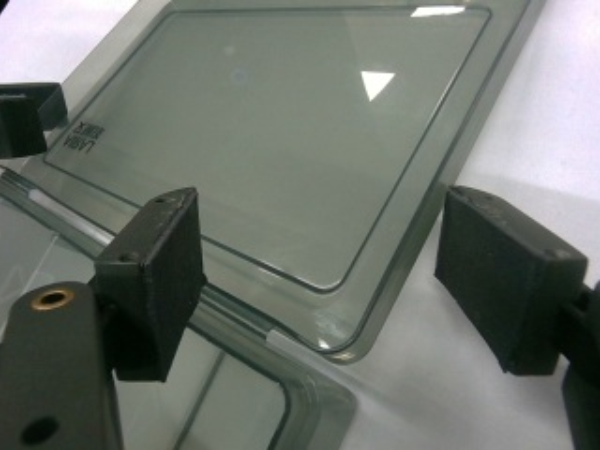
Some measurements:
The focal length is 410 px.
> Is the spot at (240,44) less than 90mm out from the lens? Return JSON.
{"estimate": false}
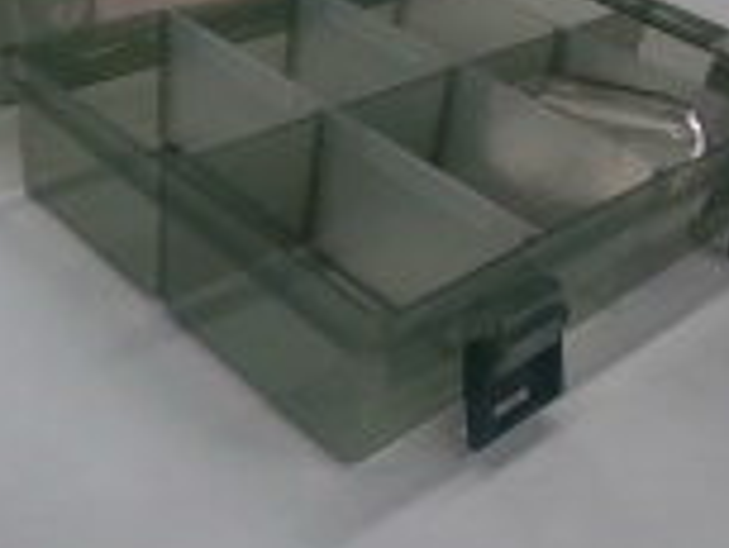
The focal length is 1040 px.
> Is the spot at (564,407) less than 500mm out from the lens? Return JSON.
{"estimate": true}
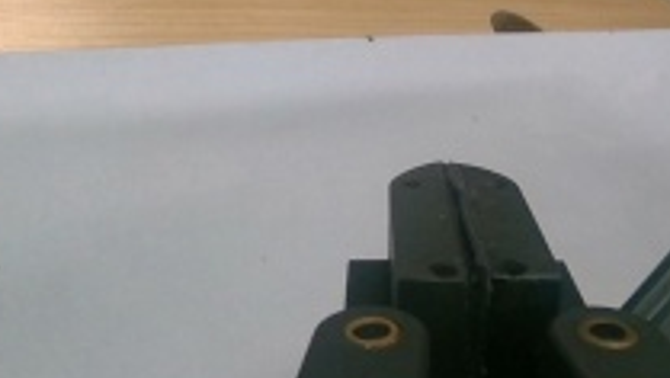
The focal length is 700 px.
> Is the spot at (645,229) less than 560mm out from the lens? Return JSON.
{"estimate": true}
